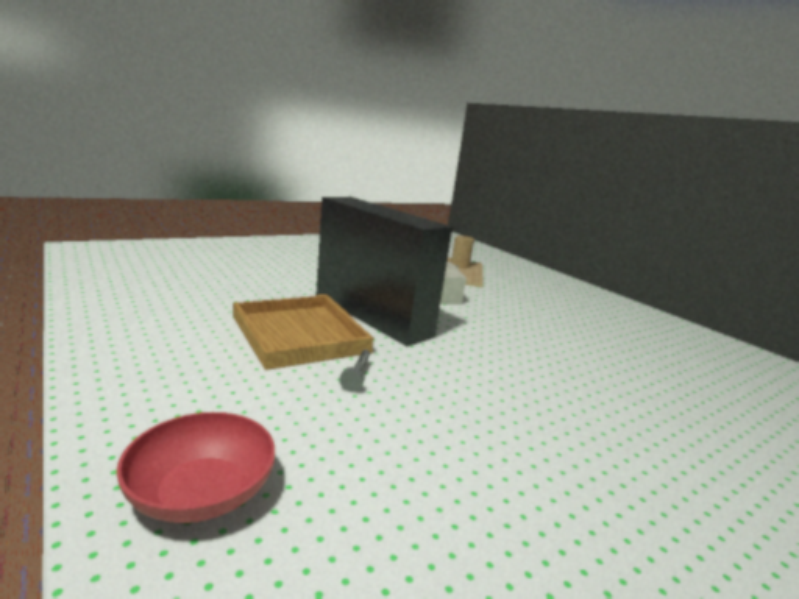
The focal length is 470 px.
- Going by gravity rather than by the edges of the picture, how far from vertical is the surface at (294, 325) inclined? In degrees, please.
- 90 deg
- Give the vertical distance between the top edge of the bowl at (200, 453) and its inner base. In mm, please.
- 30 millimeters
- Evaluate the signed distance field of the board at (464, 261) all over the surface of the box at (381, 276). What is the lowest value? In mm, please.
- 224 millimeters
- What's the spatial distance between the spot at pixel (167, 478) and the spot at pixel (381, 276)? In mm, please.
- 387 millimeters
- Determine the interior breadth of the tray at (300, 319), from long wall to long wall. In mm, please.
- 134 millimeters
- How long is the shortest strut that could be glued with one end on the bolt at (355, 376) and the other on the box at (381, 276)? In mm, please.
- 79 millimeters
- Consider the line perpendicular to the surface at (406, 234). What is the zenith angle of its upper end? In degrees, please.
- 89 deg
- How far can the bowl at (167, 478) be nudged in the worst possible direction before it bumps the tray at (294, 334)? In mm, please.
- 138 millimeters
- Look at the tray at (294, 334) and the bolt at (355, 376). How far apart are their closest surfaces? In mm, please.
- 18 millimeters
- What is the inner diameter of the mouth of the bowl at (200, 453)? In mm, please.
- 108 millimeters
